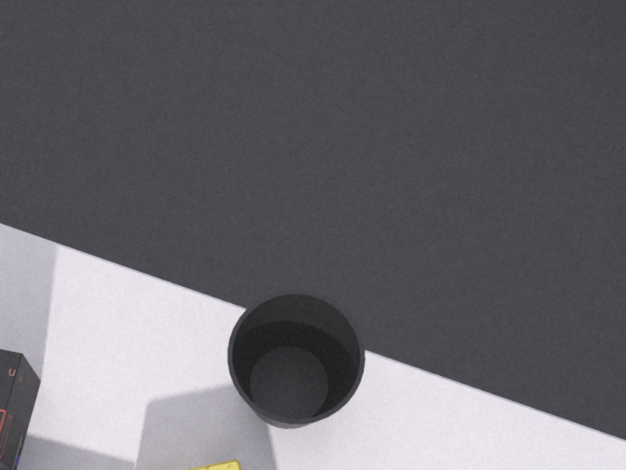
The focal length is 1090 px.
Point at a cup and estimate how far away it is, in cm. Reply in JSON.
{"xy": [296, 358], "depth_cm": 73.0}
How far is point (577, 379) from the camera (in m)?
1.469
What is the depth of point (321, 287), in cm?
148.7
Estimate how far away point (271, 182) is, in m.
1.536
